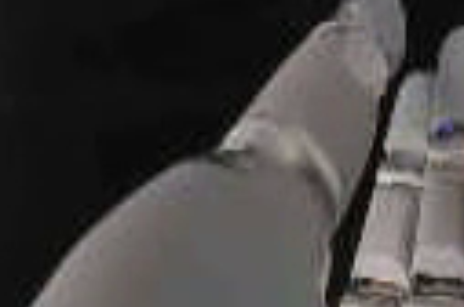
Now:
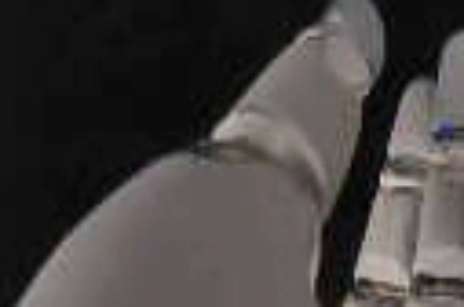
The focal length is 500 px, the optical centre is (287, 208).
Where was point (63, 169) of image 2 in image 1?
[84, 116]
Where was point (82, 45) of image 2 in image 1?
out of view
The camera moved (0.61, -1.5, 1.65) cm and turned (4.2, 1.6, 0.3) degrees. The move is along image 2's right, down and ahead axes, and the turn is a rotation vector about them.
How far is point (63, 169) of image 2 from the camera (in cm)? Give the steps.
Match in image 1: (84, 116)
Lens distortion: too large to triangulate
Depth ≈ 81.6 cm
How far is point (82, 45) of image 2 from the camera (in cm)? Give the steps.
Match in image 1: out of view, so can't triangulate
Depth ≈ 91.3 cm
